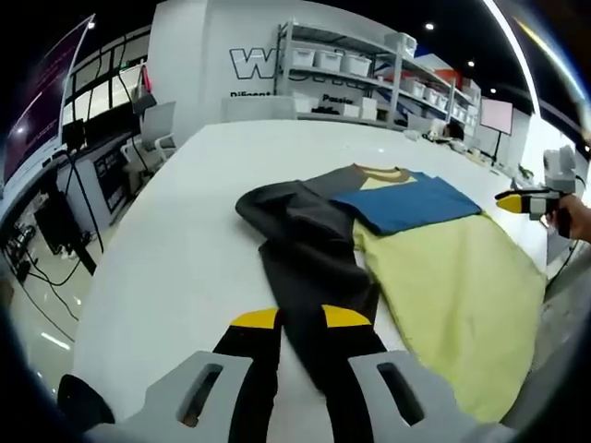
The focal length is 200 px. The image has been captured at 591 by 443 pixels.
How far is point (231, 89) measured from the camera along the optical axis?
1959mm

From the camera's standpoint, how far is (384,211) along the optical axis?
22.6 cm

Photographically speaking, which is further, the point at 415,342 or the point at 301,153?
the point at 301,153

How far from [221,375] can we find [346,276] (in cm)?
11.2

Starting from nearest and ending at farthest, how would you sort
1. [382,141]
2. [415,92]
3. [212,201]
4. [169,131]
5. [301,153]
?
[212,201] → [301,153] → [382,141] → [169,131] → [415,92]

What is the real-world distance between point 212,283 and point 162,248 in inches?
3.05

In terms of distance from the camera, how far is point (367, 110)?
7.112 feet

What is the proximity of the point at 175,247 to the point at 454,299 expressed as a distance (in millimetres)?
275

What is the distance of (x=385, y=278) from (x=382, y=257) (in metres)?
0.025

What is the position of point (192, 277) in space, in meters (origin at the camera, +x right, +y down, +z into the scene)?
(-0.091, 0.047, 0.143)

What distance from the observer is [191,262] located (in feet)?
0.512

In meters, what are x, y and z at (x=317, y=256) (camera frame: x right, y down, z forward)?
(0.013, 0.027, 0.153)

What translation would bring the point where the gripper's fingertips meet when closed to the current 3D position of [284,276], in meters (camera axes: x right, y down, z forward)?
(-0.009, -0.008, 0.023)

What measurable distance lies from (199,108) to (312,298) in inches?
99.76

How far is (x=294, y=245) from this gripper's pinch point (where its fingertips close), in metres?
0.047

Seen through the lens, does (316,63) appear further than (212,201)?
Yes

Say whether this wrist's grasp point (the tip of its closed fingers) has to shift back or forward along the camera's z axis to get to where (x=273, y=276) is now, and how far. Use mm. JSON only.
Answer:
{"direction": "forward", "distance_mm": 24}

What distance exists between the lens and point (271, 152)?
42.5 cm

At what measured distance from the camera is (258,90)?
2.089 meters

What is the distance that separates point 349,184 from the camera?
29.9 centimetres

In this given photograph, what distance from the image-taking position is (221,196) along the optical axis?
0.255 metres

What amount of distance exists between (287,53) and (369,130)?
143.1 cm

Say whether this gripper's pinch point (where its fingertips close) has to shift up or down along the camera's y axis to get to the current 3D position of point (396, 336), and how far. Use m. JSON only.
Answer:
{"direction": "down", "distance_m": 0.031}

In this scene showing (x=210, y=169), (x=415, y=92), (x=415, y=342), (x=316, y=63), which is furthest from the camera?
(x=415, y=92)

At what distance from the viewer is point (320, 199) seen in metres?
0.222

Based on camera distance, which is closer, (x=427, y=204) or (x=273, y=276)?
(x=273, y=276)

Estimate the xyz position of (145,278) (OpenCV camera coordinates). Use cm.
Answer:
(-14.1, 5.2, 13.2)
